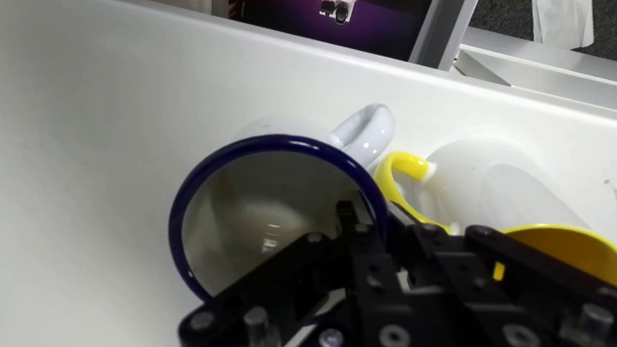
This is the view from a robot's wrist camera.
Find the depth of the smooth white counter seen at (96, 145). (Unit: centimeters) around 27.6 cm
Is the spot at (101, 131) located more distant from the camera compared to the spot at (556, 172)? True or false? true
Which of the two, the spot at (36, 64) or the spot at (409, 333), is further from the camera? the spot at (36, 64)
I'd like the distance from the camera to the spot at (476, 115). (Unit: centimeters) around 21.6 cm
